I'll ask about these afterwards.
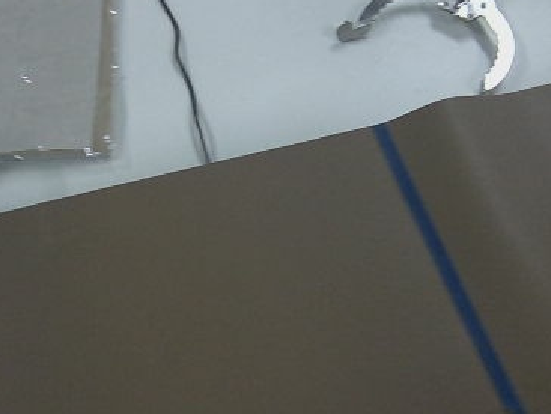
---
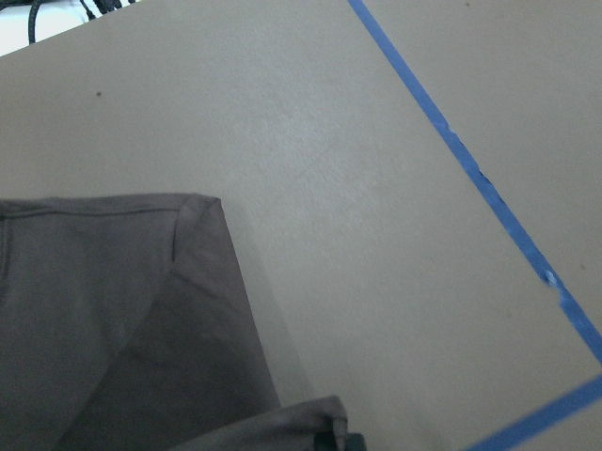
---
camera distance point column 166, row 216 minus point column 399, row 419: 5 centimetres.
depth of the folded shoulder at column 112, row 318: 25 centimetres.
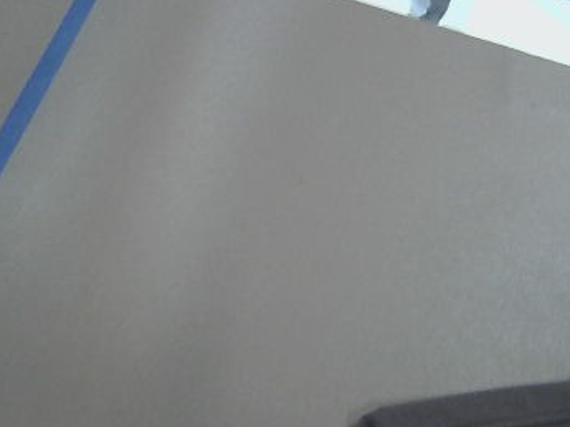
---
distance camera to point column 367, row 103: 36 centimetres.
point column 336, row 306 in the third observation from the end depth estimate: 42 centimetres.
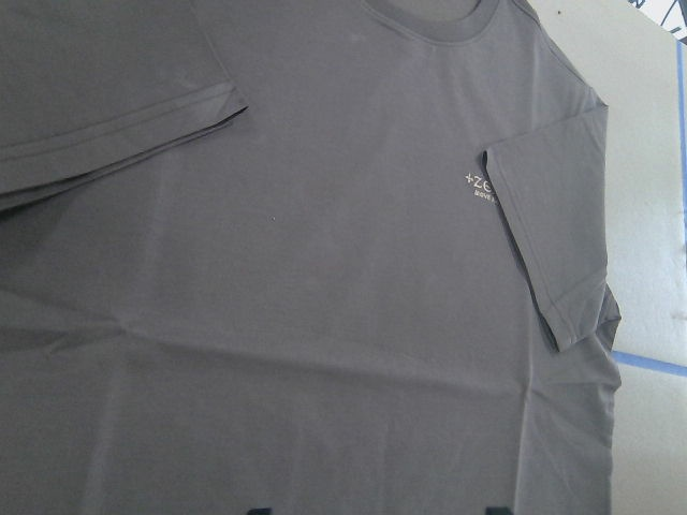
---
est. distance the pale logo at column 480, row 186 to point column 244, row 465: 26 centimetres.
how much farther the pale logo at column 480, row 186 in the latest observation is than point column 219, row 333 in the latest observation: 12 centimetres.
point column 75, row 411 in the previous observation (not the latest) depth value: 26 centimetres.
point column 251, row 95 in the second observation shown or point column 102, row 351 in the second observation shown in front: Point column 102, row 351 in the second observation shown.
